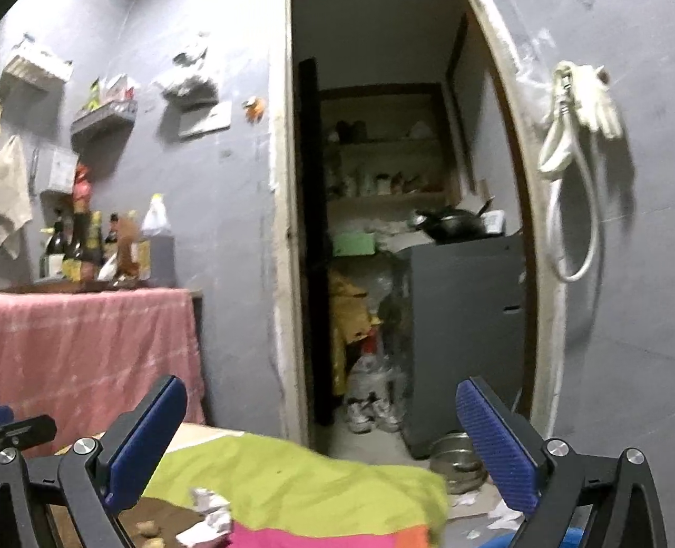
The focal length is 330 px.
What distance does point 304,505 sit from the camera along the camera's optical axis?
281 millimetres

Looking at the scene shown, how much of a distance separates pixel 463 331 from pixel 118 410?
107.0 centimetres

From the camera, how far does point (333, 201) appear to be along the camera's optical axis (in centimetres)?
206.0

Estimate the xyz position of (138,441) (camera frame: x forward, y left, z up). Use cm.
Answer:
(6.9, 5.5, -4.6)

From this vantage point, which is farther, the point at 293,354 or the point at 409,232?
the point at 409,232

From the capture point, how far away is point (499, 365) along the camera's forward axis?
107.9 centimetres

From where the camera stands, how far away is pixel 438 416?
43.13 inches

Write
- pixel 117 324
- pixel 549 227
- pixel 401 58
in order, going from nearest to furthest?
pixel 117 324 < pixel 549 227 < pixel 401 58

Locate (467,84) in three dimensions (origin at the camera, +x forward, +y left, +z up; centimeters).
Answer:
(152.7, -75.9, 108.7)

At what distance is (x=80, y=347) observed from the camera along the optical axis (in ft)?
1.248

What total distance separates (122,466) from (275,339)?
0.759 metres

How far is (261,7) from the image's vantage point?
2.707 ft

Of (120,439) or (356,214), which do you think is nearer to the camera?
(120,439)

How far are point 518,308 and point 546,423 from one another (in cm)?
48.3

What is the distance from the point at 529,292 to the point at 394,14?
1.469 metres

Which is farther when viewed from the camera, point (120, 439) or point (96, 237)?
point (96, 237)

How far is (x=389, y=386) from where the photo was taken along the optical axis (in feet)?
5.318

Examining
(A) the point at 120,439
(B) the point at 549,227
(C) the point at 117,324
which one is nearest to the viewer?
(A) the point at 120,439

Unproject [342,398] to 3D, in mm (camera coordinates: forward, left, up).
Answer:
(1696, -32, -684)

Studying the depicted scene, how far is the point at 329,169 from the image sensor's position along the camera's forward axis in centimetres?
207.2

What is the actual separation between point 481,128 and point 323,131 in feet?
3.569

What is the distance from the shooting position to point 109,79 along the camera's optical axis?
0.886m

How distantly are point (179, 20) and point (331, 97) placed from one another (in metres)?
1.333
